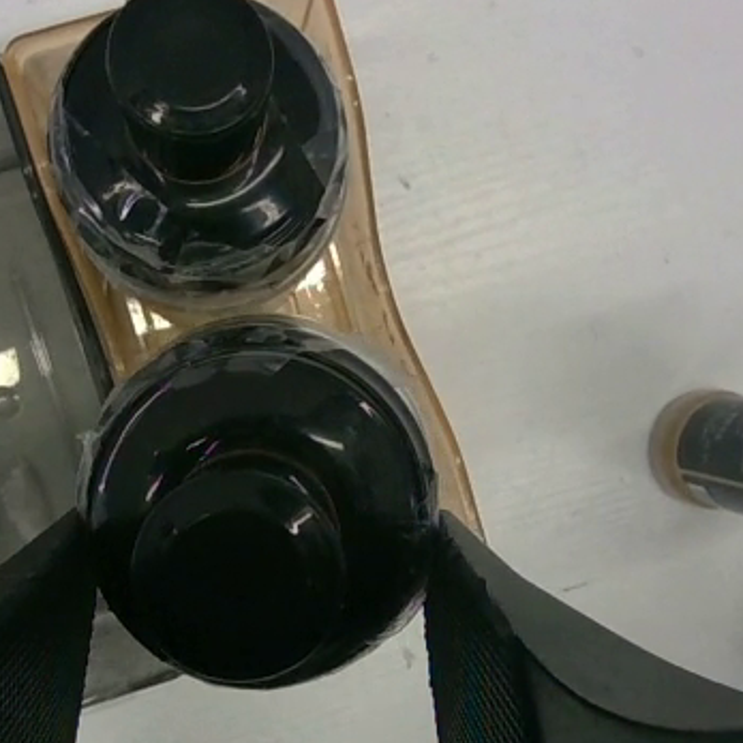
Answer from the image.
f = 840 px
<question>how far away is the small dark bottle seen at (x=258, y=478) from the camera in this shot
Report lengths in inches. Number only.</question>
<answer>4.3</answer>
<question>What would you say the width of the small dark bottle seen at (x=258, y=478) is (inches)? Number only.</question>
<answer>2.2</answer>
